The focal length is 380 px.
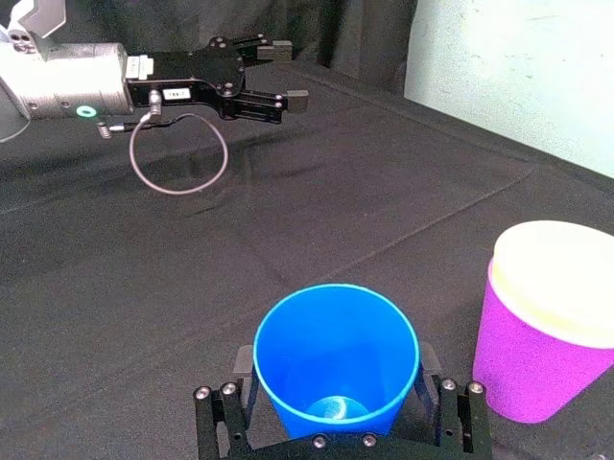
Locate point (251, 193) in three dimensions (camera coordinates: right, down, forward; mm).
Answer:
(-61, -44, 390)

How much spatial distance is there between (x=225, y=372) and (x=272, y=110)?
8.14 inches

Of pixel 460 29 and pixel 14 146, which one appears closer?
pixel 14 146

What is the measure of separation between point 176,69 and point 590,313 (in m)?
0.32

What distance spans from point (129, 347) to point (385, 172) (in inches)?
11.61

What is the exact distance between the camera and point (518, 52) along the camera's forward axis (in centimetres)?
66.7

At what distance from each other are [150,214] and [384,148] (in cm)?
27.3

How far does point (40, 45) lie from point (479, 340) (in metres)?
0.35

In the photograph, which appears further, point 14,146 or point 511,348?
point 14,146

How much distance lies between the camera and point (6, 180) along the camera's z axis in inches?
17.27

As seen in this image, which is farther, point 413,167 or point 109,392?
point 413,167

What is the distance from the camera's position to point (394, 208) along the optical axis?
1.169ft

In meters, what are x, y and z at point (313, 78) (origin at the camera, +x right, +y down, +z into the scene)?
(0.005, -0.288, 0.686)

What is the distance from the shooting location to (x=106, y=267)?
0.31 metres

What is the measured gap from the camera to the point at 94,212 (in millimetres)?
377

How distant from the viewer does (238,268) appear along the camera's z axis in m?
0.30

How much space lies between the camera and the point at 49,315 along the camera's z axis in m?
0.27

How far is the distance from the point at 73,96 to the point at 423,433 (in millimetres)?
337

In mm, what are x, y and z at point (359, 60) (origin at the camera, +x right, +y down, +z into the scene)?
(106, -384, 822)

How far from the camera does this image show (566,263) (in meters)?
0.16

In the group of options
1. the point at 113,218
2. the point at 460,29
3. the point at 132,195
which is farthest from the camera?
the point at 460,29

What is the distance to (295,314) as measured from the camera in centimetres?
17.2

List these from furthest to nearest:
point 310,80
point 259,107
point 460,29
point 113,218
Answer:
point 460,29, point 310,80, point 113,218, point 259,107
